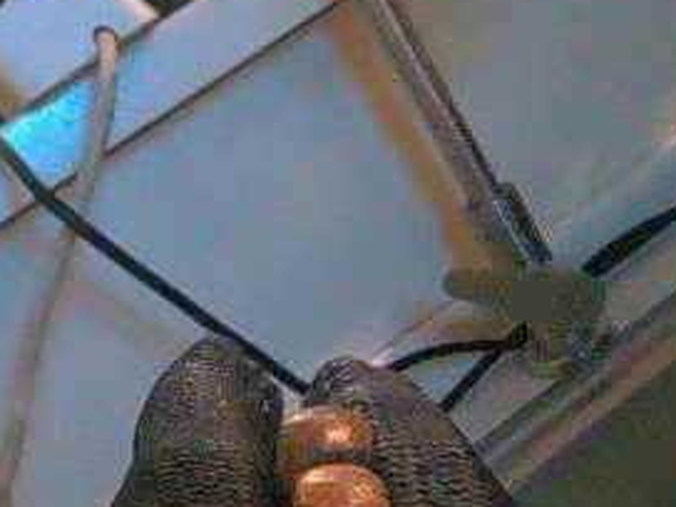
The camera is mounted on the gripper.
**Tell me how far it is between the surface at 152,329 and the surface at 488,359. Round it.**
17 cm

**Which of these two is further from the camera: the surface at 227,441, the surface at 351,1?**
the surface at 351,1

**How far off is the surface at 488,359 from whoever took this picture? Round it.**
52 cm

